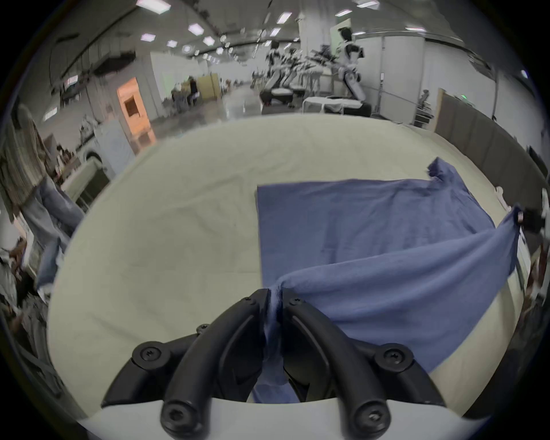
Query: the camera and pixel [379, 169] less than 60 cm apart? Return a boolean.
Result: True
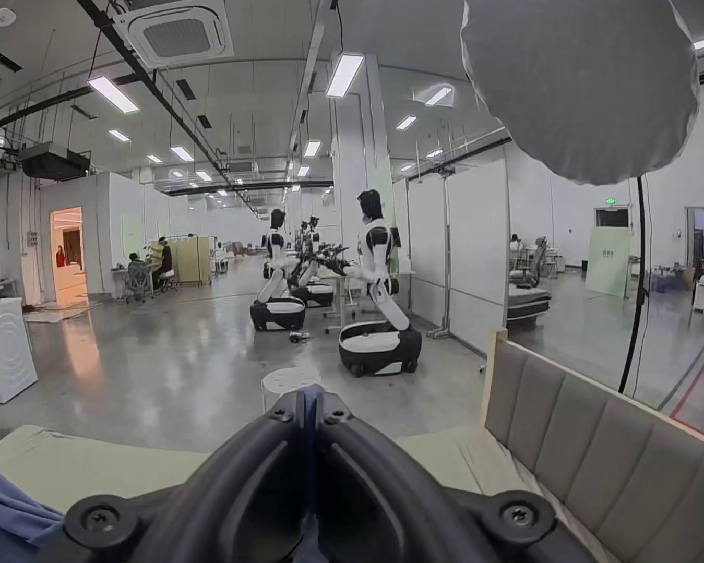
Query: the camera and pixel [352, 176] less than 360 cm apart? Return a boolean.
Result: False
